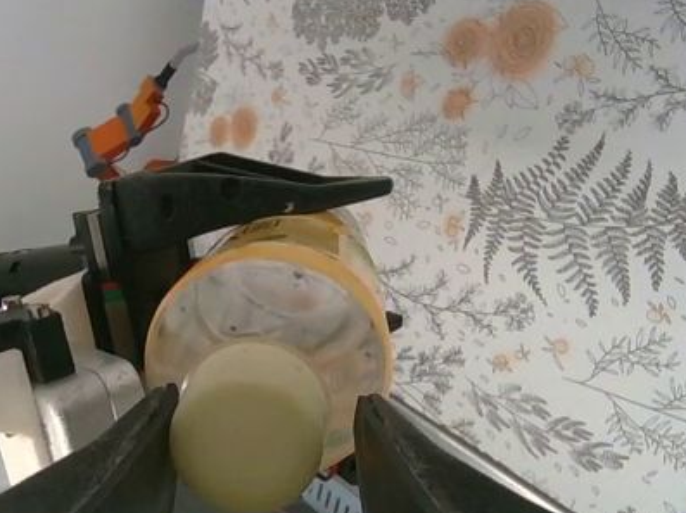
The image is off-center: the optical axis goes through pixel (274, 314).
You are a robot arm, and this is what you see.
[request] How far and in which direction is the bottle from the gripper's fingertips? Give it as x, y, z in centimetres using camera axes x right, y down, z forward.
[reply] (0.3, -3.0, 1.1)
